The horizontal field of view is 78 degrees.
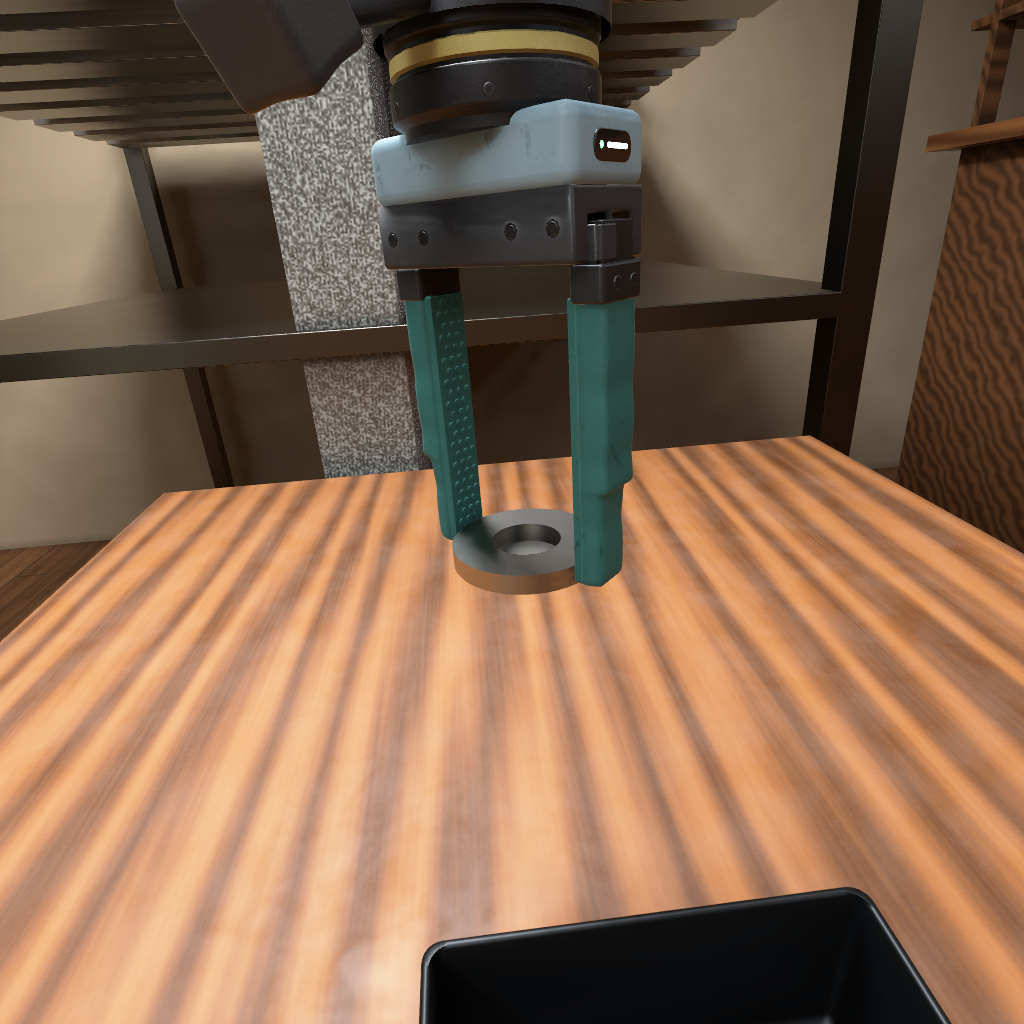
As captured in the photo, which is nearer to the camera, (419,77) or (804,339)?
(419,77)

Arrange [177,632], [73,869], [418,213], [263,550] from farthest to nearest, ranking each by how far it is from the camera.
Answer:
[263,550]
[177,632]
[73,869]
[418,213]

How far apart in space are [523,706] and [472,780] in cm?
8.0

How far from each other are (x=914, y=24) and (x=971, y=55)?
2.298 m

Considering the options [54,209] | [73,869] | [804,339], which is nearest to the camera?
[73,869]

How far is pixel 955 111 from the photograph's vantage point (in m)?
2.537

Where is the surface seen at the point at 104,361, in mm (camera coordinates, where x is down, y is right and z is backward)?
(-226, -611, -949)

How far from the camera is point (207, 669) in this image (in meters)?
0.566

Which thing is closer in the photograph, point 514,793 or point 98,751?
point 514,793

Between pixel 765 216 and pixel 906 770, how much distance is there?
2734 mm

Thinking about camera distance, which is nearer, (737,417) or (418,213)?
(418,213)

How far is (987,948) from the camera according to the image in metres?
0.316

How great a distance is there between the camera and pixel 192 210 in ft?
7.972

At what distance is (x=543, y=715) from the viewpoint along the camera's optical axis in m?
0.486

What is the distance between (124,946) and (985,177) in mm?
2768

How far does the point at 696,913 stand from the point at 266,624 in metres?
0.494

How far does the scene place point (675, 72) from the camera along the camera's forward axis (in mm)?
2395

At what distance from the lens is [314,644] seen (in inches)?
23.27

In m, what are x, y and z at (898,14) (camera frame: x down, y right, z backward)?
(-0.680, 0.528, -0.865)

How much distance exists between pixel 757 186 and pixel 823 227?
349 millimetres

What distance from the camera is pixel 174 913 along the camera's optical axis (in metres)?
0.359

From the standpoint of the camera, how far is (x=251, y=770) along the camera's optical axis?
1.487 ft

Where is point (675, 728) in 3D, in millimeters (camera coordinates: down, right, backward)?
(159, 120, -465)
